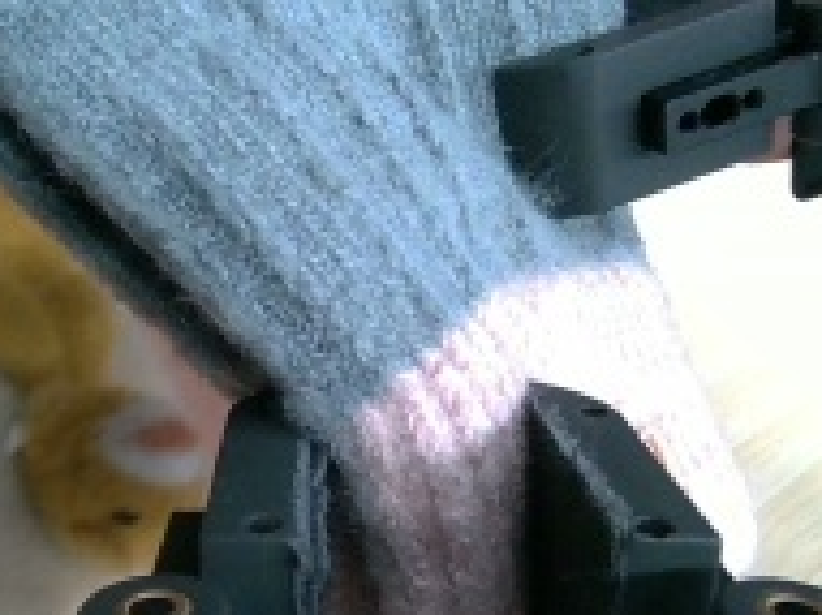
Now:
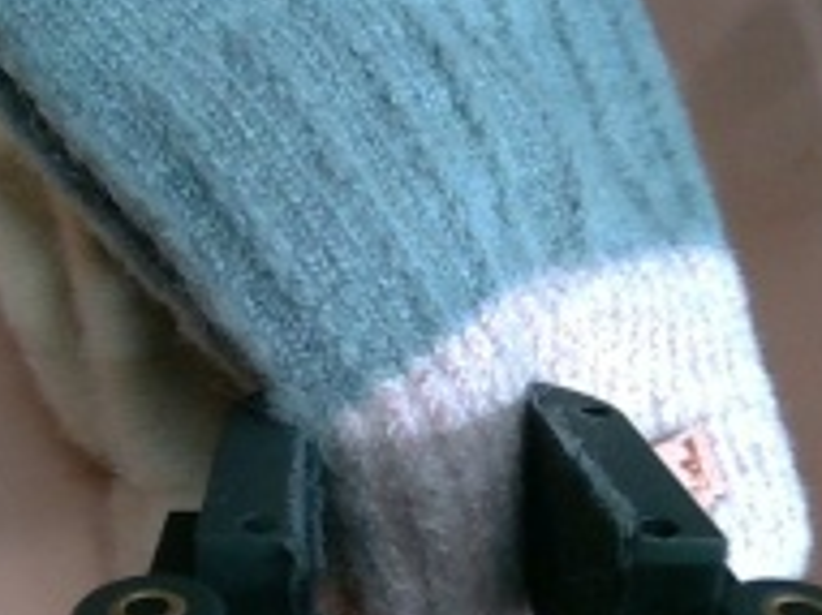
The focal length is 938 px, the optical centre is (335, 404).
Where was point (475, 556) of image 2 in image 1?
moved
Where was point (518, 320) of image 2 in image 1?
moved
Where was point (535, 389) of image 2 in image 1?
moved
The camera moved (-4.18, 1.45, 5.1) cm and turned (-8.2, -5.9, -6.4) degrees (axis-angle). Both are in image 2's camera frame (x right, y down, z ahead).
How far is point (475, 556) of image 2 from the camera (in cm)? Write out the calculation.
Match in image 1: it moved, so can't triangulate
Estimated depth ≈ 8.9 cm
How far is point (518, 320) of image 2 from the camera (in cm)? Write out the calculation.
Match in image 1: it moved, so can't triangulate
Estimated depth ≈ 9.3 cm
